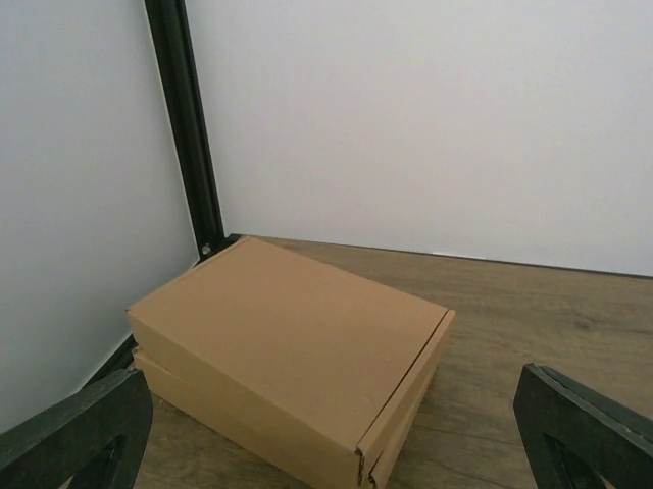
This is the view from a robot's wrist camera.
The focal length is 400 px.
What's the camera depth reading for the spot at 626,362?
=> 325 mm
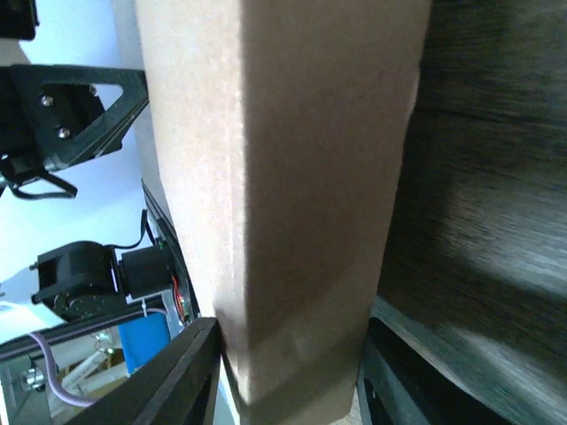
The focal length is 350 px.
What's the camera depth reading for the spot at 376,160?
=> 63 mm
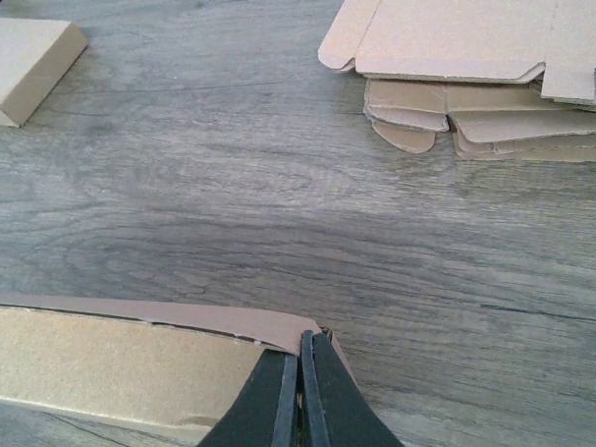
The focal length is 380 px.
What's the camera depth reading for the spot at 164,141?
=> 346 mm
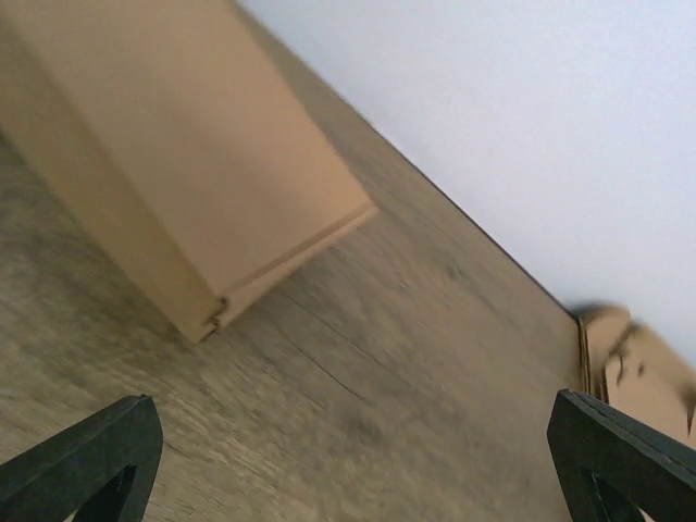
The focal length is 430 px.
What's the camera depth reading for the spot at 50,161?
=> 214 mm
